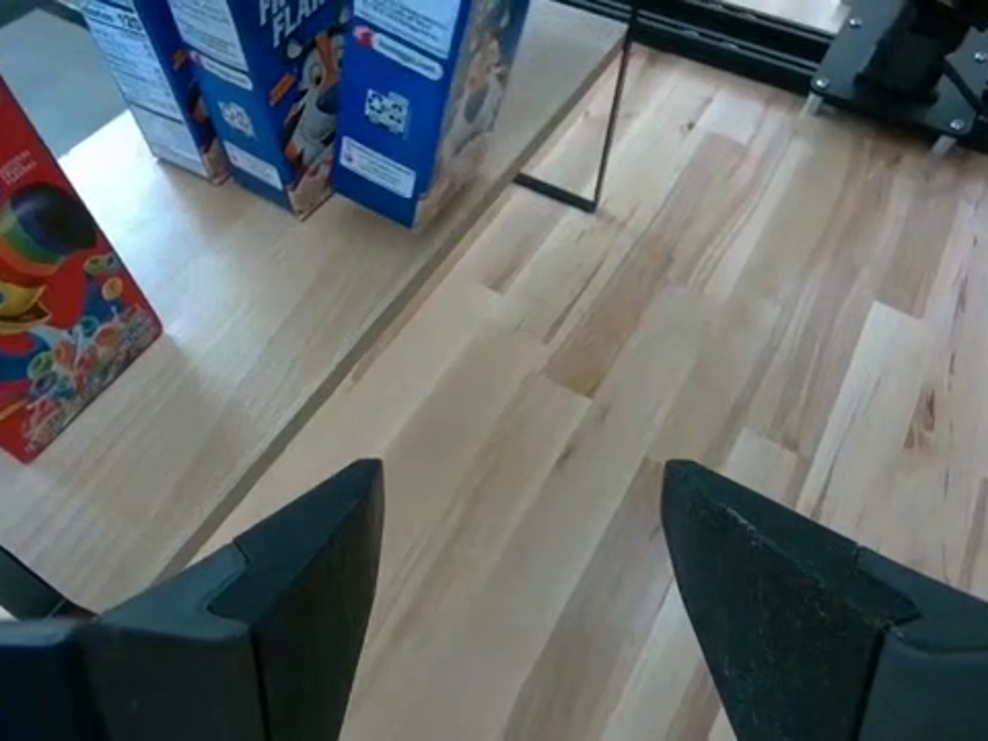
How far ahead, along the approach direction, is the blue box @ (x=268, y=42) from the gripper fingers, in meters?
0.170 meters
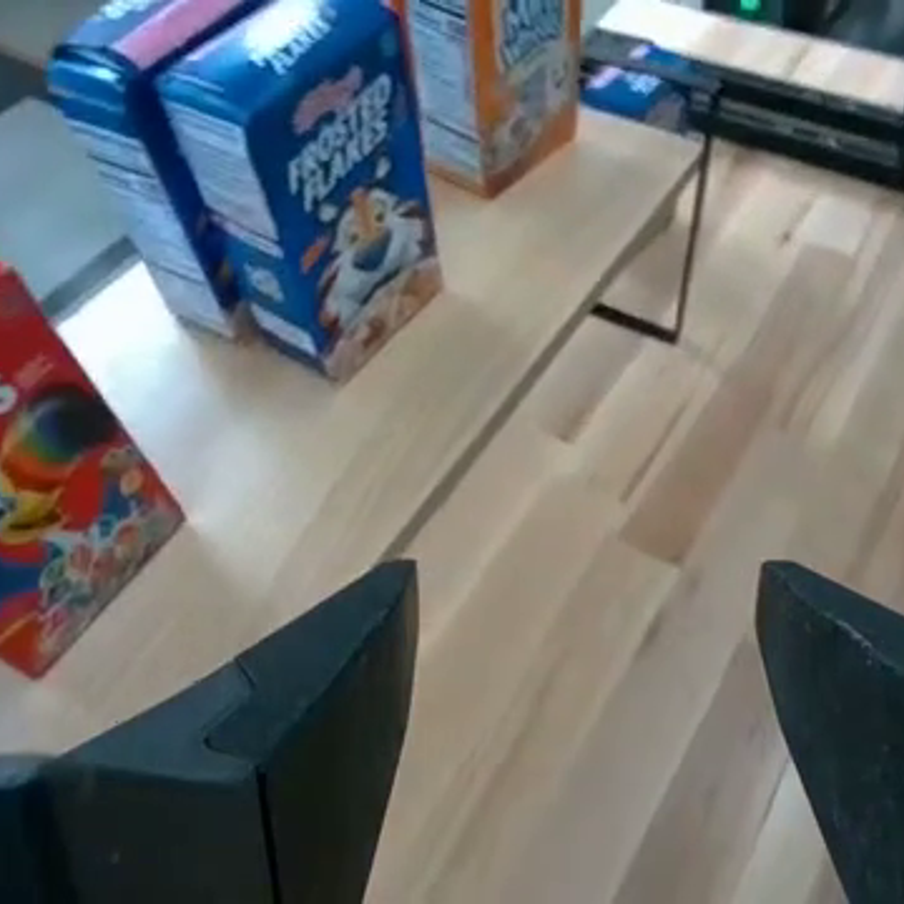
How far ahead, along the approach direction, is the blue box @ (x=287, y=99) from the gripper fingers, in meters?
0.172 meters
